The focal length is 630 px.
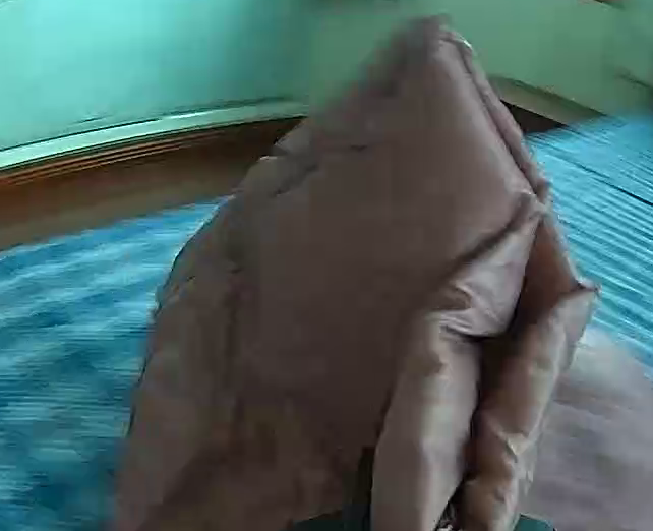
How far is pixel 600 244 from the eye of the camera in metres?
0.53

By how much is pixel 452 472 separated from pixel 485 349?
0.02 meters

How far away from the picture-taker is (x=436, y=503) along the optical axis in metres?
0.08

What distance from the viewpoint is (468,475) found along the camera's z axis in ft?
0.27

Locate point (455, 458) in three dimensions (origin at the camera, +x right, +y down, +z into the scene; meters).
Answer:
(0.017, 0.026, 0.081)

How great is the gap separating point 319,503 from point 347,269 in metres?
0.04

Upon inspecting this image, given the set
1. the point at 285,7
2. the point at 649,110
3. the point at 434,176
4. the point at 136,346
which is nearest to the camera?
the point at 434,176

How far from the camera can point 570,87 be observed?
165.8 cm

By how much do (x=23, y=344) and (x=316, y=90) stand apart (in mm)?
2101

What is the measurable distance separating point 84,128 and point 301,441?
5.941 feet

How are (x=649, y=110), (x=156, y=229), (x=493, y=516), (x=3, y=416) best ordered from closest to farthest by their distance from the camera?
(x=493, y=516)
(x=3, y=416)
(x=156, y=229)
(x=649, y=110)

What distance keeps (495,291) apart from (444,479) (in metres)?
0.03

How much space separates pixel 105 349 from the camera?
0.29 metres

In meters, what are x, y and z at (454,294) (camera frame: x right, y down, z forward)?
(0.019, 0.004, 0.091)

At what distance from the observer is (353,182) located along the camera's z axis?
11.5cm

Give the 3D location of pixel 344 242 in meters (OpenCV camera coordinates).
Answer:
(0.003, -0.004, 0.113)

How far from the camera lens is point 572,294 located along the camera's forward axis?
0.311 ft

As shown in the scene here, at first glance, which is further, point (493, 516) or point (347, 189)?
point (347, 189)

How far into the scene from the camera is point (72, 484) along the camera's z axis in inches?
8.55

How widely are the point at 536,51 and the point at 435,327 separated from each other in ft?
6.05

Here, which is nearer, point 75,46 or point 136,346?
point 136,346

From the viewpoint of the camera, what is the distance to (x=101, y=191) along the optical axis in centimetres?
169.6
